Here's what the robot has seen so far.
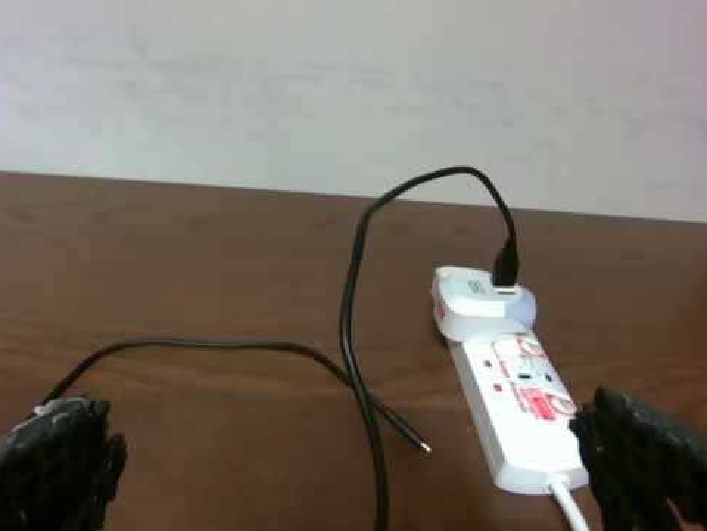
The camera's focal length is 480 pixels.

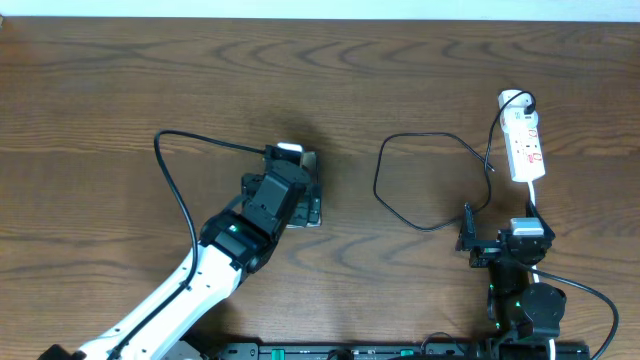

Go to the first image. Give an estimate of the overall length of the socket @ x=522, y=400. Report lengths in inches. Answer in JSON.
{"value_in": 4}
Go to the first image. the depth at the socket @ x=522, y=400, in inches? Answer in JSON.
{"value_in": 12}
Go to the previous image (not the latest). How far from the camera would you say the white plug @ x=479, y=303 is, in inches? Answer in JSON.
{"value_in": 13}
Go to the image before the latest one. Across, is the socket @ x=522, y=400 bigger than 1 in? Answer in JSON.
{"value": true}
